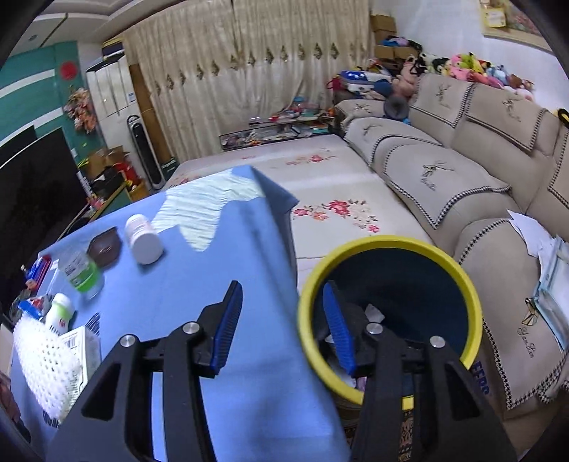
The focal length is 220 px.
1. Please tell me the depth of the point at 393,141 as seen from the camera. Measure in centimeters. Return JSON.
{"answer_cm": 117.5}
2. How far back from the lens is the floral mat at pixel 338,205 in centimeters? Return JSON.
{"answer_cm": 120.4}
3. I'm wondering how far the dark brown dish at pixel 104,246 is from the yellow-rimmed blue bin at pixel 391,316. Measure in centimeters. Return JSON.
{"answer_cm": 53.5}
